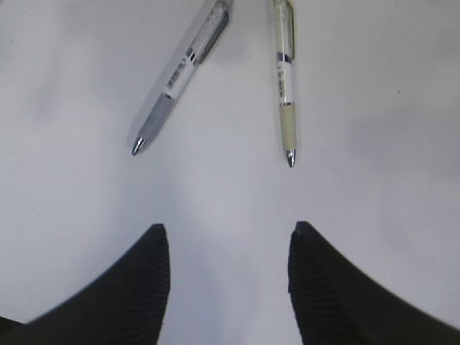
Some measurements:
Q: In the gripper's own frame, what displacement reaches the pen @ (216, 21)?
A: 0.5 cm to the left, then 5.6 cm up, then 18.9 cm forward
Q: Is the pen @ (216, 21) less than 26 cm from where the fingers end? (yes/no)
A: yes
